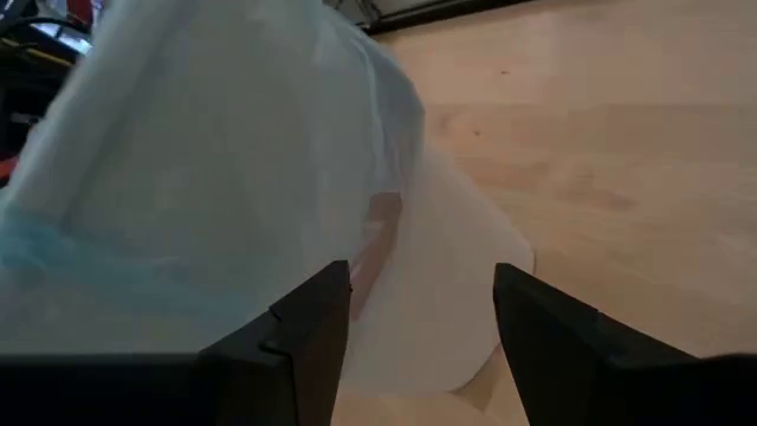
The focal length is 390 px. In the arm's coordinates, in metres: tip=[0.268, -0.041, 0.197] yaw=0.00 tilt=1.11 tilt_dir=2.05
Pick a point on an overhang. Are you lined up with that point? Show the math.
Overhang: at (179, 155)
Spot straight below the gripper: (623, 371)
Gap right in the image ≈ -0.053 m
Gap up in the image ≈ 0.042 m
Image right, in the arm's axes = (cos(yaw), sin(yaw)) = (cos(0.00), sin(0.00)) = (1.000, 0.000)
Image up, in the arm's axes = (-sin(yaw), cos(yaw)) = (0.000, 1.000)
Move = gap right × image right + gap up × image up = -0.053 × (1.000, 0.000) + 0.042 × (0.000, 1.000) = (-0.053, 0.042) m
Goal = tip + move = (0.268, -0.041) + (-0.053, 0.042) = (0.215, 0.001) m
Distance to move = √((-0.053)² + 0.042²) = 0.068 m
Lined up (within 0.02 m)? 0.068 ≥ 0.02, so no
